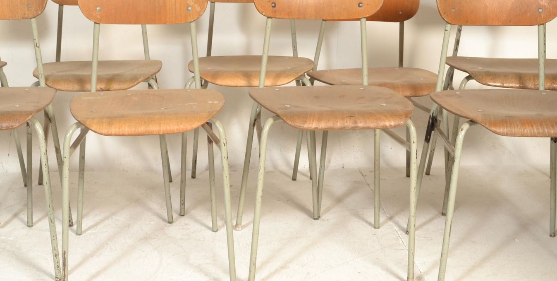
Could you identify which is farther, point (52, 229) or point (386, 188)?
point (386, 188)

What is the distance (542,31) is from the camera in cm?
231

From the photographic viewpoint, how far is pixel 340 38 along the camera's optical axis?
10.1 feet

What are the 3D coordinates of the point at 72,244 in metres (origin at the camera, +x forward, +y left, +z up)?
(2.22, 0.72, -0.36)

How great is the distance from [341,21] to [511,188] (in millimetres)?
1055

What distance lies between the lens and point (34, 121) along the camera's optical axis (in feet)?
6.00

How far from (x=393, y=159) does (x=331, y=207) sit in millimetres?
720

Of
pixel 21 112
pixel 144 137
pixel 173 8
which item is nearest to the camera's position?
pixel 21 112

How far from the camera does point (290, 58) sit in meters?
2.68

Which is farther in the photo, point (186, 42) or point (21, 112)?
point (186, 42)

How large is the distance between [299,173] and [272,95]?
1.08 m

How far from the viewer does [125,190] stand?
2.78m

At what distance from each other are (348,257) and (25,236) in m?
1.13

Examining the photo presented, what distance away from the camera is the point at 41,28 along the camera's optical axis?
2909 mm

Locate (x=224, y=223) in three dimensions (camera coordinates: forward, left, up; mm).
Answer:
(2439, 203, -311)

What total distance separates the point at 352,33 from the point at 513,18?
88 centimetres

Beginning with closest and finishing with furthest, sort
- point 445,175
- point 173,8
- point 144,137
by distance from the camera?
1. point 173,8
2. point 445,175
3. point 144,137

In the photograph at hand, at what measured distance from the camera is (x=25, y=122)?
5.96 feet

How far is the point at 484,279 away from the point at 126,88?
53.5 inches

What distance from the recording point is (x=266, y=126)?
6.04 ft

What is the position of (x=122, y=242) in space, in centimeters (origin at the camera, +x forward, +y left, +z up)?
(223, 54, -36)

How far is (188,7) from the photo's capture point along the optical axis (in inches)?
85.4

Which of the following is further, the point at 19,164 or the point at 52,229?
the point at 19,164
